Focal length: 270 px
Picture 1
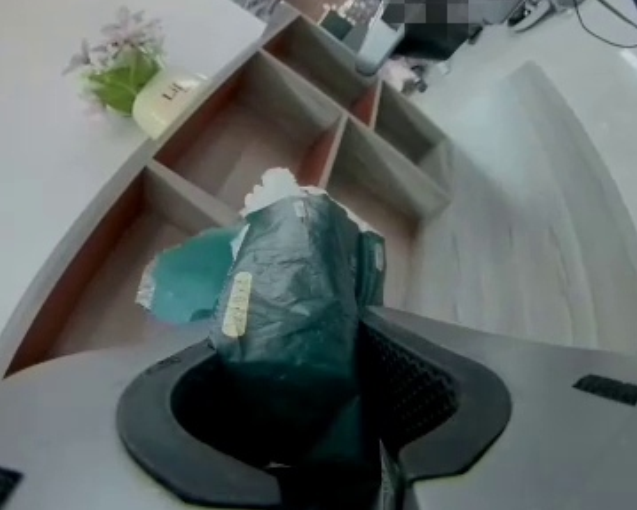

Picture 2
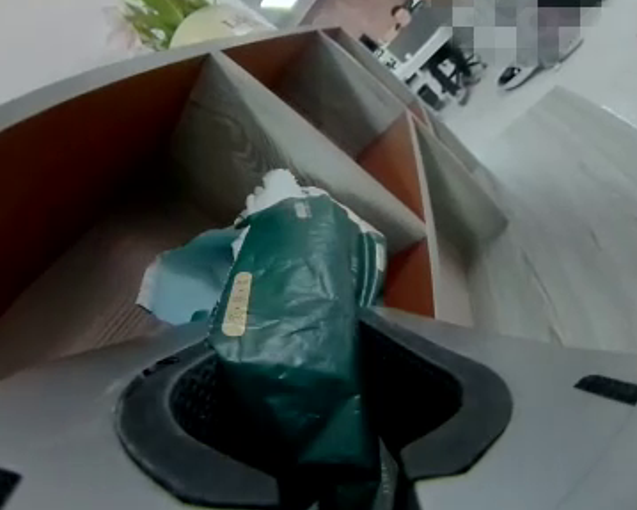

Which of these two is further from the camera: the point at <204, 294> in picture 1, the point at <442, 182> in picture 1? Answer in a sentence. The point at <442, 182> in picture 1 is farther.
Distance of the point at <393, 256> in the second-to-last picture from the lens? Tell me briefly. 621mm.
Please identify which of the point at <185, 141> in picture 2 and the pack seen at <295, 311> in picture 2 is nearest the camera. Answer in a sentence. I'd say the pack seen at <295, 311> in picture 2.
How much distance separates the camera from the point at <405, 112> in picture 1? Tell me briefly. 673mm.
